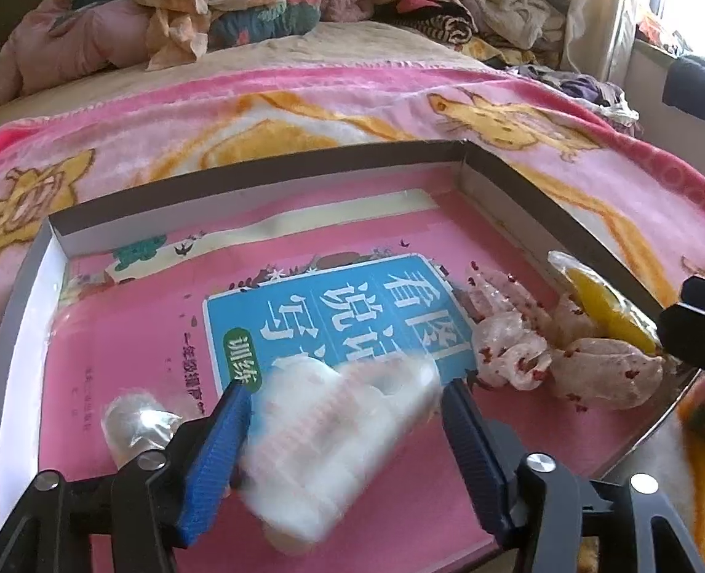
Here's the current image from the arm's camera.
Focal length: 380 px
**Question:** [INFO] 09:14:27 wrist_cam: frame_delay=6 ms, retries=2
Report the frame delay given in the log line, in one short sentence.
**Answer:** The frame delay is 6 ms.

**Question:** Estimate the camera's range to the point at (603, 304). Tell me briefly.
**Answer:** 141mm, roughly.

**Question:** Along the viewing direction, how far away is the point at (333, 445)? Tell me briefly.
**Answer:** Estimated at 87mm.

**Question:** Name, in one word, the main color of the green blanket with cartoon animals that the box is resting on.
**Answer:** Pink

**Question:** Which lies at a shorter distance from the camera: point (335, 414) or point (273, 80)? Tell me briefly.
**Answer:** Point (335, 414), by the look of it.

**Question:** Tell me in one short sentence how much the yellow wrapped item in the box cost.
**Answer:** I can't tell its price from the photo.

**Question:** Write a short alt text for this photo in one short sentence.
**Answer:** A gripper holds a blurry white object over a shallow pink-bottomed box on a patterned blanket.

